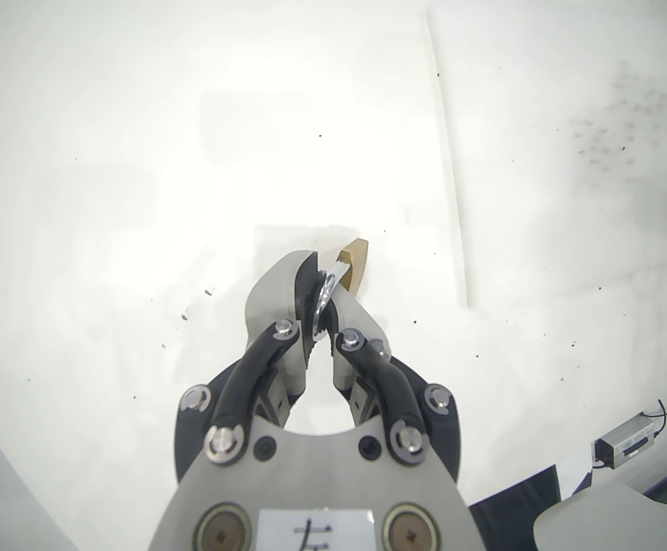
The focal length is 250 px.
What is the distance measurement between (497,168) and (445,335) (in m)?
0.120

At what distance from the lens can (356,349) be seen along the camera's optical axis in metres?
0.083

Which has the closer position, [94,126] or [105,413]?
[94,126]

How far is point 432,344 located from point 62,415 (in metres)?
0.289

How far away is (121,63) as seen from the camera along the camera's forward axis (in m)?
0.143

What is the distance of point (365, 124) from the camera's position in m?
0.155

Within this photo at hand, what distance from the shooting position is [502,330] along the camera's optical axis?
18.2 cm

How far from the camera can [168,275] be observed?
0.541 feet

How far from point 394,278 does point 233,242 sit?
0.364ft

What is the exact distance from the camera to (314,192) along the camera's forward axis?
16.0cm

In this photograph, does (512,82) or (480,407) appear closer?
(512,82)

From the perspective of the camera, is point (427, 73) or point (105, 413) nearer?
point (427, 73)

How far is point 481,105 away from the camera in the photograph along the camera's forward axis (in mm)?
154

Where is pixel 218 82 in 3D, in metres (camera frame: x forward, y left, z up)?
(0.148, 0.066, 0.120)

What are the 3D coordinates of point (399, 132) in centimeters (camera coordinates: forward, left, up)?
(15.6, -4.8, 9.2)

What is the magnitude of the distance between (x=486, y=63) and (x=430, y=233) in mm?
115

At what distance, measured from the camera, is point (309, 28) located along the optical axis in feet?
0.475

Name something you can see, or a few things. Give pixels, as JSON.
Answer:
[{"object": "brass lock", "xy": [359, 258]}]
